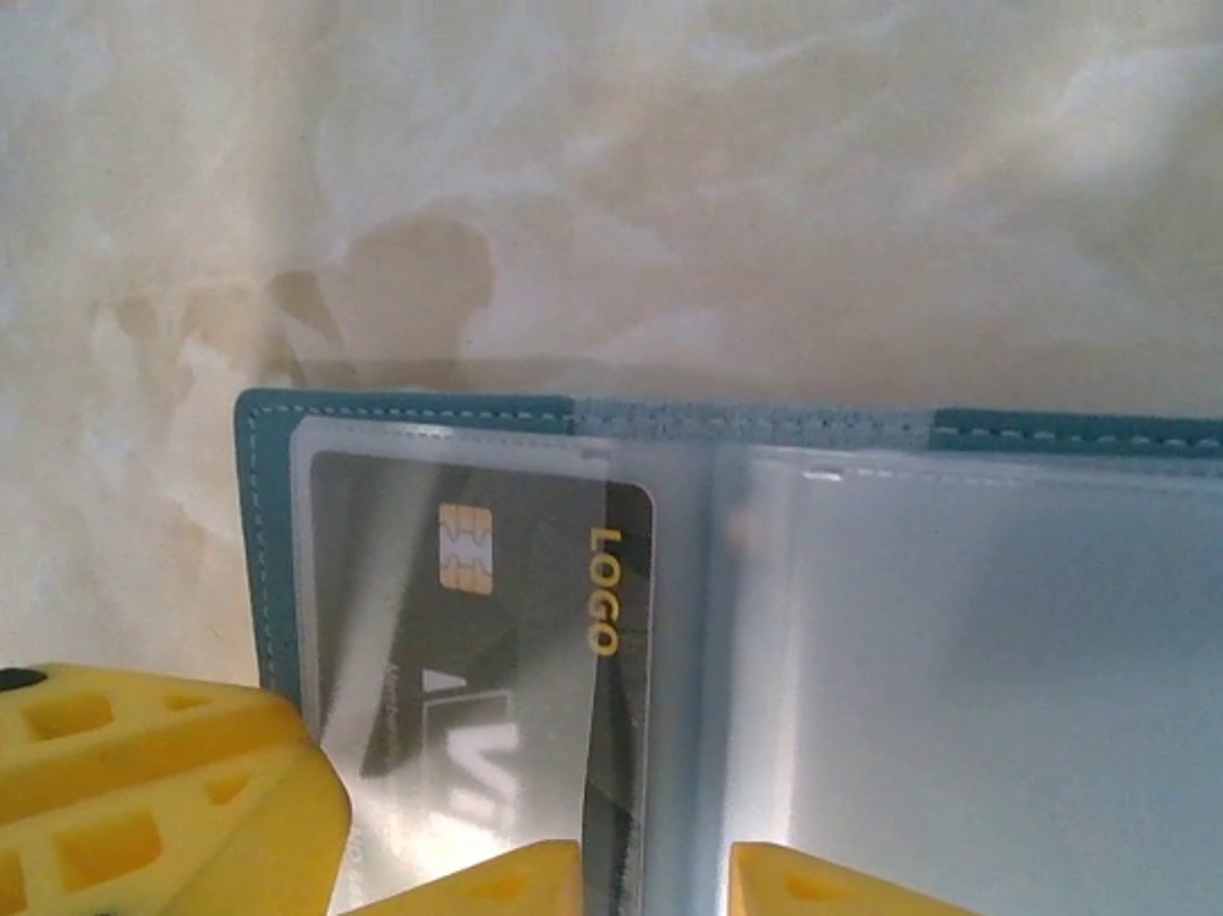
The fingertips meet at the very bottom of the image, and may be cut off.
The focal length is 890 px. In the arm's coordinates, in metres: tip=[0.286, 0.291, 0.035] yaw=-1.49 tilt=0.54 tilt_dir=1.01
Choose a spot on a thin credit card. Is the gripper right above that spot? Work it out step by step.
Thin credit card: pixel (504, 743)
Where the gripper would land: (716, 823)
Gap right in the picture ≈ -0.029 m
Gap up in the picture ≈ 0.007 m
Picture right, in the arm's axes = (cos(yaw), sin(yaw)) = (cos(-1.49), sin(-1.49)) = (0.081, -0.997)
Picture up, in the arm's axes = (-sin(yaw), cos(yaw)) = (0.997, 0.081)
Move = gap right · picture right + gap up · picture up = -0.029 · (0.081, -0.997) + 0.007 · (0.997, 0.081) = (0.005, 0.029) m
New position = tip + move = (0.286, 0.291) + (0.005, 0.029) = (0.291, 0.320) m
Length of the move = √(0.005² + 0.029²) = 0.029 m
Lined up (within 0.02 m)? 0.029 ≥ 0.02, so no
